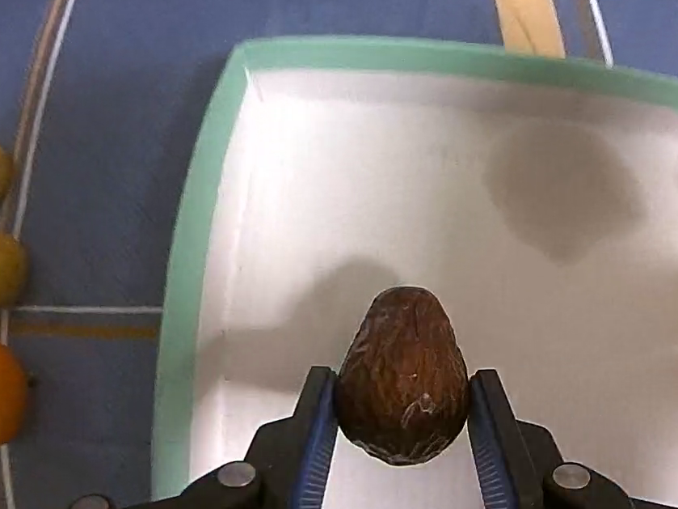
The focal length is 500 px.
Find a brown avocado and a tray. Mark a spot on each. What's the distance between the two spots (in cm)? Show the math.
Brown avocado: at (402, 384), depth ~ 9.9 cm
Tray: at (195, 198), depth ~ 12.7 cm
Gap in the image plane ~ 6.9 cm
Depth gap = 12.7 - 9.9 = 2.8 cm
Total distance = sqrt(gap in the image plane**2 + depth gap**2) = sqrt(6.9**2 + 2.8**2) = 7.4 cm
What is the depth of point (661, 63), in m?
0.179
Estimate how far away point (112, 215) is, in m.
0.151
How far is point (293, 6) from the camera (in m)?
0.176
